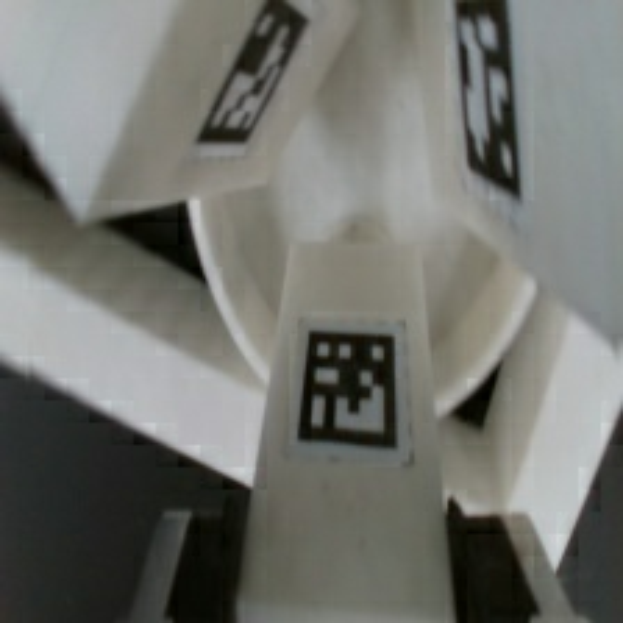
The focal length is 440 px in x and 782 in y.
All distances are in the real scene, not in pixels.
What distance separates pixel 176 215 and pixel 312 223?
0.050m

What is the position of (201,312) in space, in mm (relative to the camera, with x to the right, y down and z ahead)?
(-39, 1, 149)

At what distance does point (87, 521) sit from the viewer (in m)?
0.194

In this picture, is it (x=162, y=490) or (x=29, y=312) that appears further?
(x=162, y=490)

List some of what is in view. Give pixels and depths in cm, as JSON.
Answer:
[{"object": "round seat", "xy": [223, 265], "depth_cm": 13.0}]

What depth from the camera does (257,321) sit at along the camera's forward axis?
13.6cm

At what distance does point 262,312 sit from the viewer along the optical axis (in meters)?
0.138

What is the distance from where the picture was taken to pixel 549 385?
4.87 inches

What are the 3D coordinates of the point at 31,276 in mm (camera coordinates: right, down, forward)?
(-90, -5, 140)

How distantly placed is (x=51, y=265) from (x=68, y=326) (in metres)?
0.014

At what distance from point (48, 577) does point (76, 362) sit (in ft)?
0.324

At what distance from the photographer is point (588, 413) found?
4.90 inches

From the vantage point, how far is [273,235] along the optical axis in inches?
5.69

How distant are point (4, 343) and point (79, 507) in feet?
0.215

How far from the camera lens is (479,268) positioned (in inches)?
5.45

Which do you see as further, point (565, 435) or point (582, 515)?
point (582, 515)

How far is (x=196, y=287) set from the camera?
0.507ft
